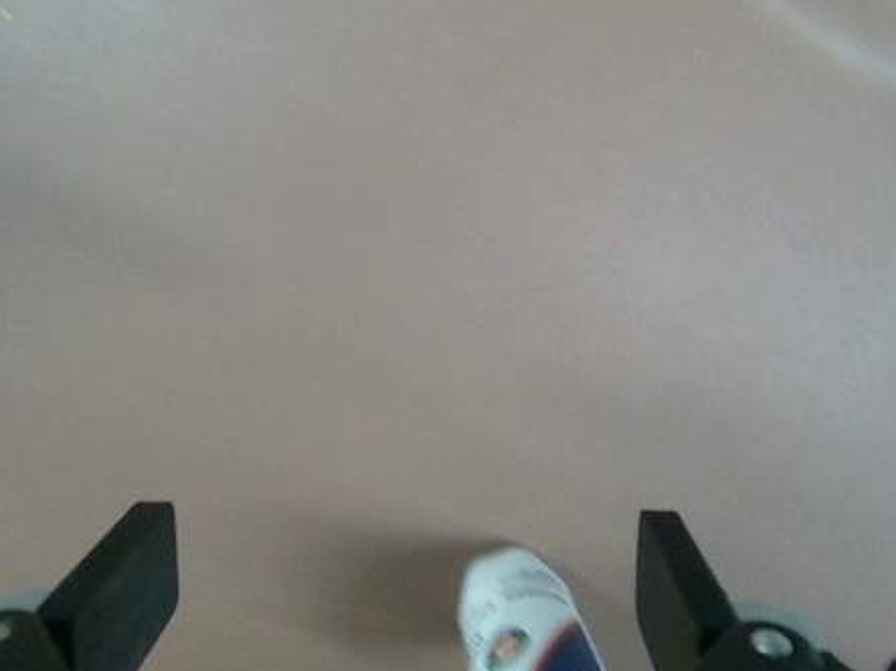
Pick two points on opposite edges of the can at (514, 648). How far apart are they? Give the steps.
Real span ≈ 7.1 cm
Opposite edges: (469, 658), (587, 633)
Apparent span = √((587 − 469)² + (658 − 633)²) = 121 px
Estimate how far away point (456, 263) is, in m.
0.52
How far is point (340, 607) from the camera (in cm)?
52.9
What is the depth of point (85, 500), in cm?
50.9
